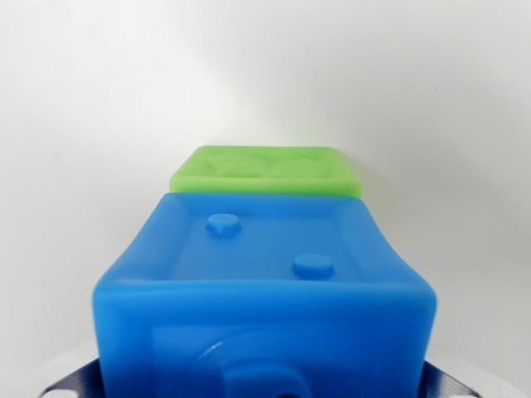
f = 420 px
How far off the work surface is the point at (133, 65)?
Around 0.0 inches.
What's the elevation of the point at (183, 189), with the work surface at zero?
Around 2.1 inches.
